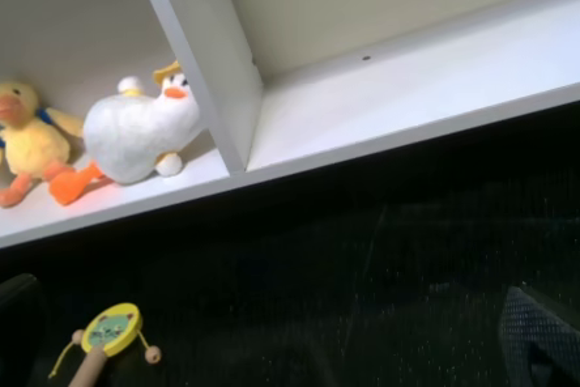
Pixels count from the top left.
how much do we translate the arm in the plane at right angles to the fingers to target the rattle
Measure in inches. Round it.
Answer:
4 inches left / 8 inches down
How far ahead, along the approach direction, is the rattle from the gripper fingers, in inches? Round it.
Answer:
approximately 6 inches
